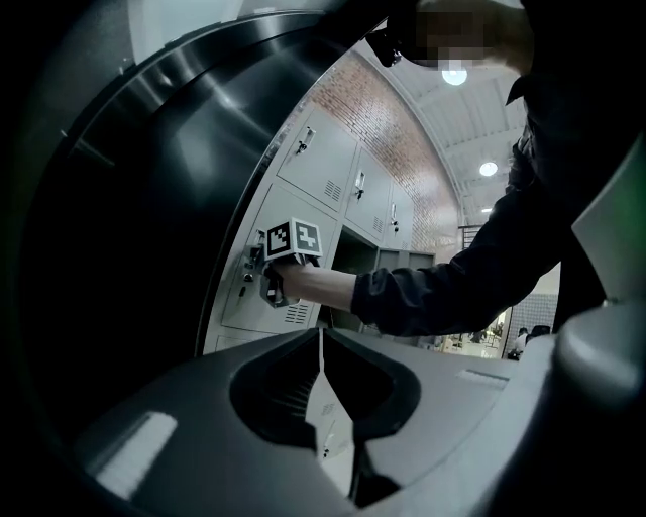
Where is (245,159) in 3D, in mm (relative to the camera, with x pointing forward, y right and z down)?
(199, -122, -154)

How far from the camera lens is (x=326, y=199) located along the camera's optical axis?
0.516 m

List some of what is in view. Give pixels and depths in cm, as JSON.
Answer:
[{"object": "door", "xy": [233, 309], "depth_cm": 34.0}]

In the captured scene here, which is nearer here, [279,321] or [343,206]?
[279,321]

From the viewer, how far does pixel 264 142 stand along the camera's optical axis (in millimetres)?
214

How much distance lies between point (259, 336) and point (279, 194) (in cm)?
40.9

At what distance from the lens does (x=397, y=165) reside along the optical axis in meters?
1.707

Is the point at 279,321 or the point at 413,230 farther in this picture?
the point at 413,230

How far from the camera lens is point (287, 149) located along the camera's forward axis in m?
0.427

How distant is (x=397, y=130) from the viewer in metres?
1.811

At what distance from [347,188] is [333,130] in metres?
0.275

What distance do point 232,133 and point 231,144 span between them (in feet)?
0.073

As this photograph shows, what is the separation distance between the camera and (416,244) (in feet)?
6.324

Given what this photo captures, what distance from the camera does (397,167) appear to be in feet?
5.600

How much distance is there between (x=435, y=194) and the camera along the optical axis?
2535mm

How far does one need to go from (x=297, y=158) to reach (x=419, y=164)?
2.781m

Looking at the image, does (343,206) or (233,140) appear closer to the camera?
(233,140)

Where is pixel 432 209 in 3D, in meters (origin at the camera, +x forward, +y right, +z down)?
(2.365, 1.981, -0.872)
